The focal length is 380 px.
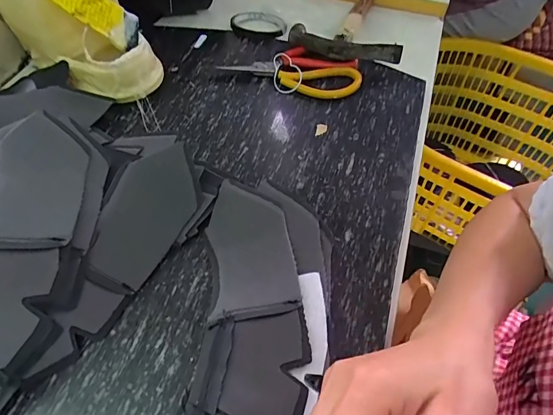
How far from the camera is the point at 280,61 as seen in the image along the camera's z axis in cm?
47.7

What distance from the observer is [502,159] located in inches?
42.73

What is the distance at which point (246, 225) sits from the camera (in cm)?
34.7

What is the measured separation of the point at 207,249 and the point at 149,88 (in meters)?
0.220

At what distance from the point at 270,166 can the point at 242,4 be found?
1.216 ft

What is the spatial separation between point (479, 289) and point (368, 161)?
0.185 meters

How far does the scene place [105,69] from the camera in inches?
16.41

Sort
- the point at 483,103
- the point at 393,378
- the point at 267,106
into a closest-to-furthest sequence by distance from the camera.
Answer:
the point at 393,378, the point at 267,106, the point at 483,103

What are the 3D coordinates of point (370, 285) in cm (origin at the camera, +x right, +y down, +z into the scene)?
(8.1, 6.7, 33.0)

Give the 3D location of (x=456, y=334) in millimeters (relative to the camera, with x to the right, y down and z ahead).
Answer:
(106, 75, 225)

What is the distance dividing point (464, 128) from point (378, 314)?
98.3 cm

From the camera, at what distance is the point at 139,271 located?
0.324m

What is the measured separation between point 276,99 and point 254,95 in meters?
0.027

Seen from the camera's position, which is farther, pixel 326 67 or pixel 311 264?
pixel 326 67

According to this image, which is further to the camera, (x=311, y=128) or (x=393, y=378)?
(x=311, y=128)

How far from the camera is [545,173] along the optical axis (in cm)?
102.0

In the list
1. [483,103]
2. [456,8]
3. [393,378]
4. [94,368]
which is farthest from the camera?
[483,103]

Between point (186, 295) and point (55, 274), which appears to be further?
point (186, 295)

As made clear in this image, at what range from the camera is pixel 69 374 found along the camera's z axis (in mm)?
287

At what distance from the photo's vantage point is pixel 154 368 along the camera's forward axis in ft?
0.952

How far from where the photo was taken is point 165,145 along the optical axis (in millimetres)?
385

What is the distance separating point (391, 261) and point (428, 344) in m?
0.127

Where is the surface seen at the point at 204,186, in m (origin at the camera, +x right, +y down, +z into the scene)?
(-0.068, -0.020, 0.360)
